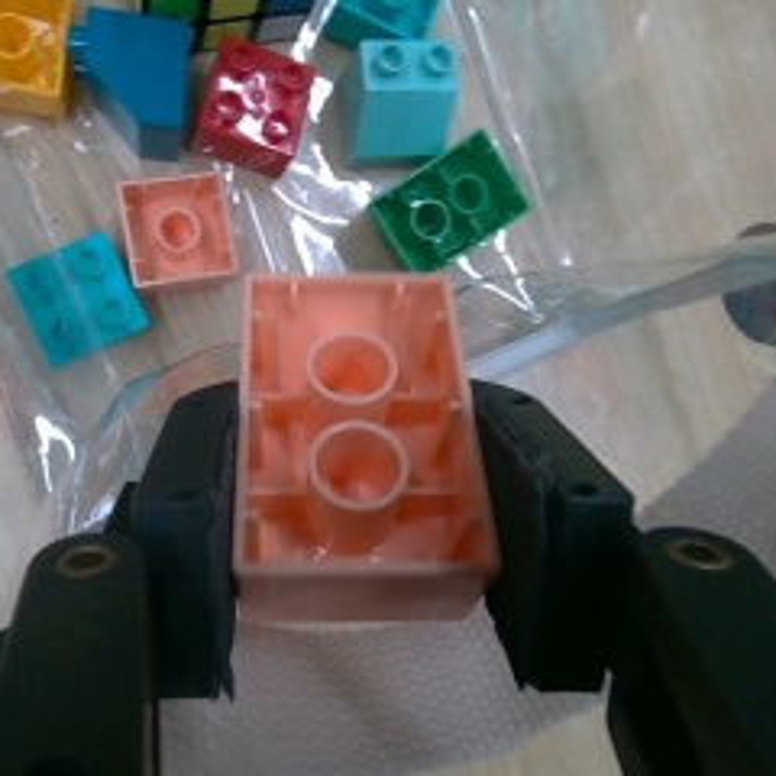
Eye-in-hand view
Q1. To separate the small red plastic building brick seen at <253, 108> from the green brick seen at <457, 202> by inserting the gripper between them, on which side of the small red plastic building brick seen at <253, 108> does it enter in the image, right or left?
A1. right

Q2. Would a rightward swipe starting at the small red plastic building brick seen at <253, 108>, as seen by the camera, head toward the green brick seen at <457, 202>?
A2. yes

